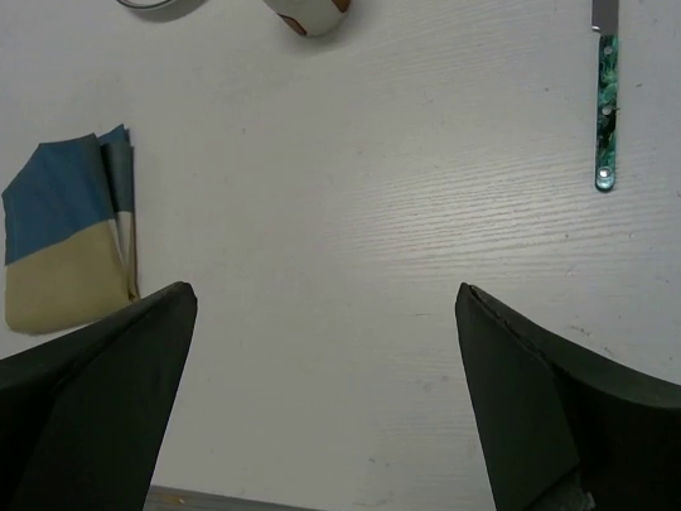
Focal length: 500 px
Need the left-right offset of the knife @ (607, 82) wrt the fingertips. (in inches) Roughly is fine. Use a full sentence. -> For the fingers to line up with the knife @ (607, 82), the hand should shift 8 in to the right.
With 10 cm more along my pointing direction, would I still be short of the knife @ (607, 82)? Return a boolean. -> True
